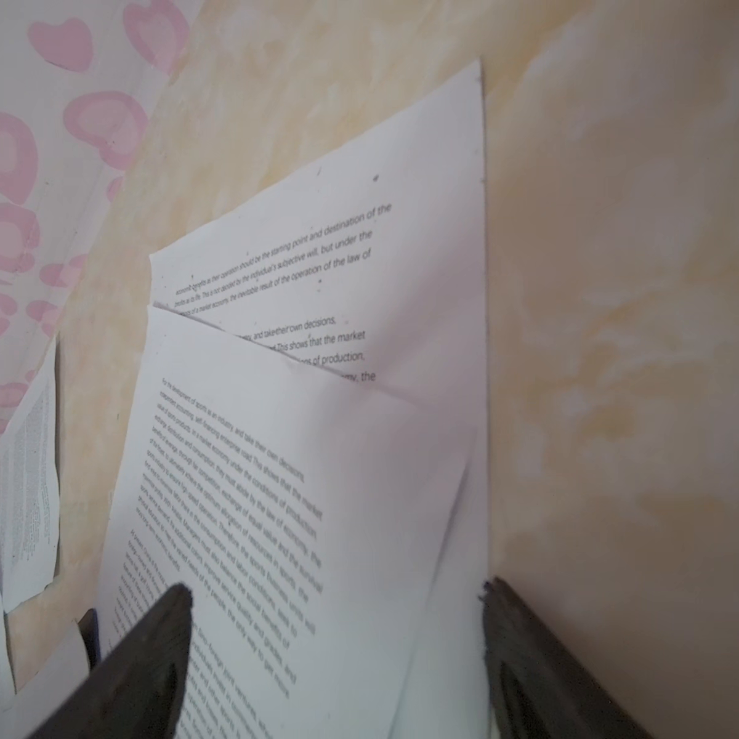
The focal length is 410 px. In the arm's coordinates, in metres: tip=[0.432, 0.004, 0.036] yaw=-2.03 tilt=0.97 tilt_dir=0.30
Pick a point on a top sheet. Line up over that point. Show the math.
Top sheet: at (260, 479)
Where the gripper would land: (402, 579)
Gap right in the image ≈ -0.065 m
Gap up in the image ≈ 0.023 m
Image right, in the arm's axes = (cos(yaw), sin(yaw)) = (cos(-2.03), sin(-2.03)) = (-0.443, -0.896)
Image up, in the arm's axes = (-sin(yaw), cos(yaw)) = (0.896, -0.443)
Move = gap right × image right + gap up × image up = -0.065 × (-0.443, -0.896) + 0.023 × (0.896, -0.443) = (0.049, 0.048) m
Target = tip + move = (0.432, 0.004) + (0.049, 0.048) = (0.481, 0.052) m
Length of the move = √(0.049² + 0.048²) = 0.069 m
Already lined up (within 0.02 m)? 0.069 ≥ 0.02, so no
